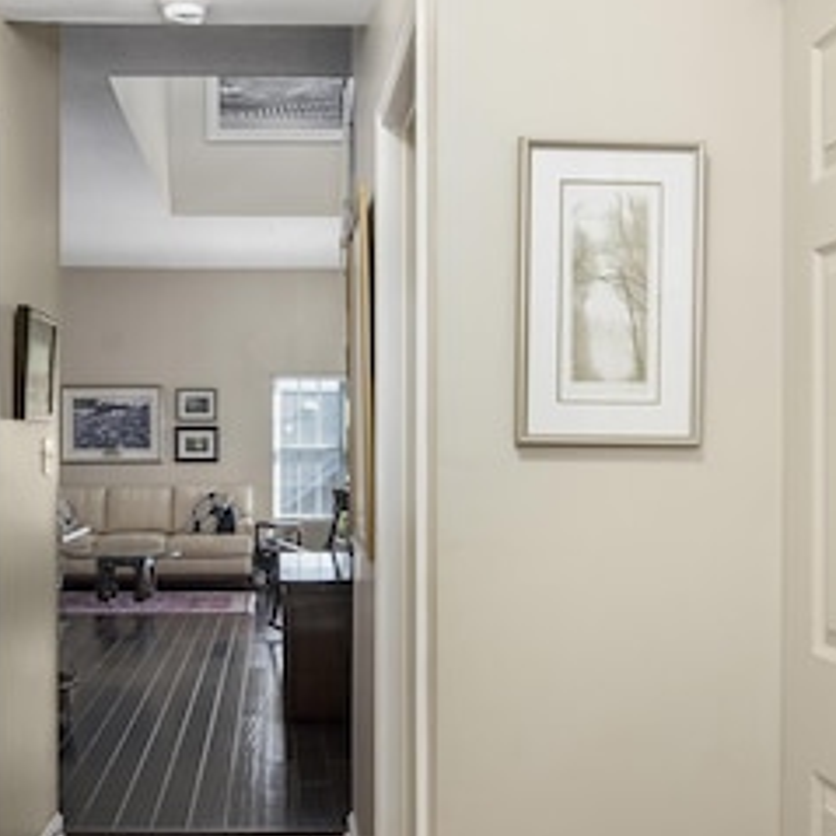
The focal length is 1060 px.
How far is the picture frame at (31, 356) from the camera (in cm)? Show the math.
Opposite edges: (34, 307), (33, 421)
Real size: about 33.8 cm
Size in pixels = sqrt((34 - 33)^2 + (421 - 307)^2) = 114 px
Distance from the camera = focal length * real size / size in pixels = 1060 * 33.8 / 114 = 314.3 cm
